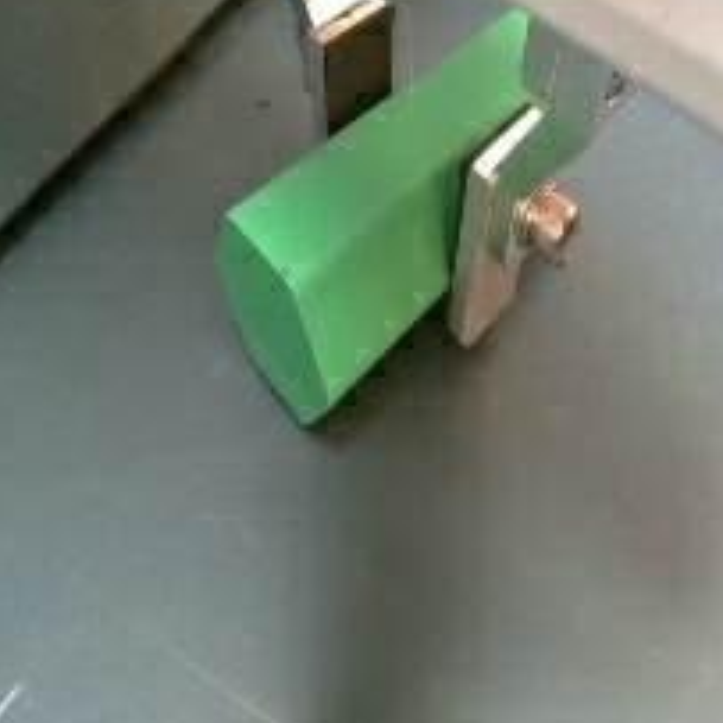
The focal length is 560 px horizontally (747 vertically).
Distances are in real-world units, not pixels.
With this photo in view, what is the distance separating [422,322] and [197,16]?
0.128 metres

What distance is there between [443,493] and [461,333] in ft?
0.104

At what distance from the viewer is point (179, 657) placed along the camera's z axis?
111 millimetres

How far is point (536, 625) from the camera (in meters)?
0.115

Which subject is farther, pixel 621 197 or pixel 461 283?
pixel 621 197

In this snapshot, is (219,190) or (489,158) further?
(219,190)

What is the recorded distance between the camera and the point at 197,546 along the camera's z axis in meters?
0.121

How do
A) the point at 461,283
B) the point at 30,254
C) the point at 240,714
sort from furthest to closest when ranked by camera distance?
the point at 30,254 → the point at 461,283 → the point at 240,714

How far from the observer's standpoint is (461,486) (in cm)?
12.9

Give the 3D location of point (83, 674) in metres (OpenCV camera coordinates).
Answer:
(-0.054, 0.046, 0.109)

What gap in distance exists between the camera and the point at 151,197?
0.172 meters

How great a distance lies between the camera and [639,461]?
133 millimetres

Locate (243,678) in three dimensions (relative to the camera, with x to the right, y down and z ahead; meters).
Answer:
(-0.023, 0.046, 0.109)

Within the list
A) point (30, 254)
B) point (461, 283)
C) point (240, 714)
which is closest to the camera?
point (240, 714)

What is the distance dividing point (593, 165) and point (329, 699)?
0.150m

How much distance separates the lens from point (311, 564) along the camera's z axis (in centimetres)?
12.0

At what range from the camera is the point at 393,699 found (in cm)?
10.8

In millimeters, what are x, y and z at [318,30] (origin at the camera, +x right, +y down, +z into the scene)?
(-10, -61, 135)

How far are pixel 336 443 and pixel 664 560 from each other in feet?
0.250

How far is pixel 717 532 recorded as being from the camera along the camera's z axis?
12.4 cm

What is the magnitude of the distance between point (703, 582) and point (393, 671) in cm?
6.9

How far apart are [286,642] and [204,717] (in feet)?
0.059

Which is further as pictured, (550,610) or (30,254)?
(30,254)
